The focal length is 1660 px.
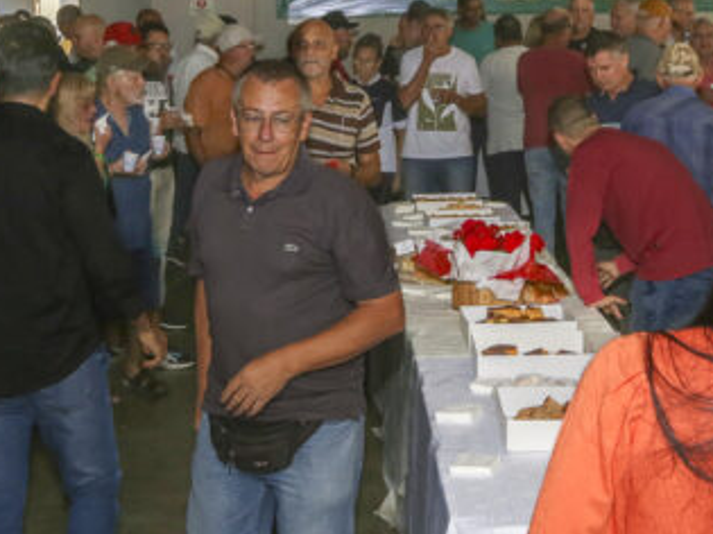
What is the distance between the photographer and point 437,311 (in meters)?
5.69

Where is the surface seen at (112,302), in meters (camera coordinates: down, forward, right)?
(0.09, 4.47, -0.65)

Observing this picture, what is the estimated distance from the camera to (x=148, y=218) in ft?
27.5

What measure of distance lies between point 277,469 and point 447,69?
6.43m

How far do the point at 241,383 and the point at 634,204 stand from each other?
7.58 ft

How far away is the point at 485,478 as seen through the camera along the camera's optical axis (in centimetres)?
366

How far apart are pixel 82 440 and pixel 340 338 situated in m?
1.00

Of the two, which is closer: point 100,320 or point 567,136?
point 100,320

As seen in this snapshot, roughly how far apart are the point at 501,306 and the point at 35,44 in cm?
163

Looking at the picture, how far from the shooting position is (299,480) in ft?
12.9

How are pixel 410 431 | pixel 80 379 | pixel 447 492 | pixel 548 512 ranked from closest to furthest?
pixel 548 512
pixel 447 492
pixel 80 379
pixel 410 431

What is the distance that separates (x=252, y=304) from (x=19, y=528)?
1.13 metres

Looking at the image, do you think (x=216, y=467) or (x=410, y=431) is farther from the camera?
(x=410, y=431)

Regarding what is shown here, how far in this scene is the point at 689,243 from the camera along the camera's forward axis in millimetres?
5712

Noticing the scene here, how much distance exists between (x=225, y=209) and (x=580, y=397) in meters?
1.98

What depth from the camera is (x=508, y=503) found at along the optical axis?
11.5ft

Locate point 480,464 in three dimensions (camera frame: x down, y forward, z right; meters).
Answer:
(0.44, 3.68, 0.28)

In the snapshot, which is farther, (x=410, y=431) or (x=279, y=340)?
(x=410, y=431)

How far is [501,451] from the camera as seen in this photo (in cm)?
389

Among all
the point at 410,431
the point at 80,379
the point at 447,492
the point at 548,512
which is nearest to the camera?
the point at 548,512

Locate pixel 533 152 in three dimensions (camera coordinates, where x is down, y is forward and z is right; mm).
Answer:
(-715, 10359, 1105)

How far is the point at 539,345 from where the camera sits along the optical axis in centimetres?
461

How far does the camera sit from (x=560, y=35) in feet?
34.5
